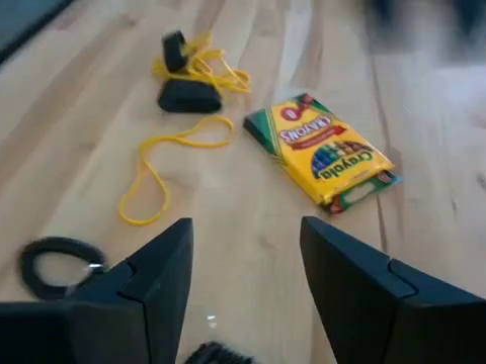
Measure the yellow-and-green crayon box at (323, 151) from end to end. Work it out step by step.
Actual size ~ 10.4 cm
Edge pixels: (277, 105), (365, 194)
Size in the image = sqrt((365 - 277)**2 + (194 - 105)**2) = 125 px
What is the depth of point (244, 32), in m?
0.388
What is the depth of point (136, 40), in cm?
36.5
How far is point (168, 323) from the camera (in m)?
0.073
